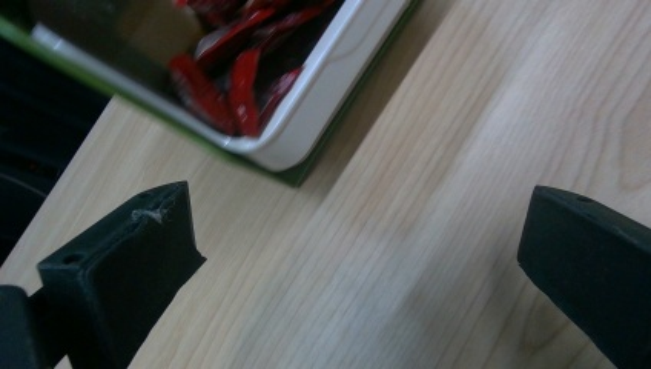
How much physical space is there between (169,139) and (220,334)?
0.586 ft

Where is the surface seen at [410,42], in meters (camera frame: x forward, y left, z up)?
(0.172, -0.044, 0.074)

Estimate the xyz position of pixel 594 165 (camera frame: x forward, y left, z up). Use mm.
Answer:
(108, -88, 6)

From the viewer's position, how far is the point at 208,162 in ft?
0.783

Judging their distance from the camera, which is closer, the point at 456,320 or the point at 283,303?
the point at 456,320

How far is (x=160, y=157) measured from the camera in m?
0.282

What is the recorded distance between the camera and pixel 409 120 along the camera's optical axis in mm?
156

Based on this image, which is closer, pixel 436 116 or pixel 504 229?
pixel 504 229

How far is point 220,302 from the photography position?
0.184 m

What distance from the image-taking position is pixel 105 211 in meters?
0.306

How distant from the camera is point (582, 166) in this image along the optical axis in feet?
0.359

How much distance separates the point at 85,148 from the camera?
1.309ft

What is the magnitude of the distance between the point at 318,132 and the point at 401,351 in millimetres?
86

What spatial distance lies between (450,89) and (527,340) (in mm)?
102

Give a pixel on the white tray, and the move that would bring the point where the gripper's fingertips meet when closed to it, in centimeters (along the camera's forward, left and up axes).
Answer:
(307, 116), offset (0.4, 1.6, 3.2)

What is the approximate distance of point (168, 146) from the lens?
0.922ft

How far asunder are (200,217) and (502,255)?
0.180m

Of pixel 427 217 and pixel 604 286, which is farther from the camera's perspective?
pixel 427 217
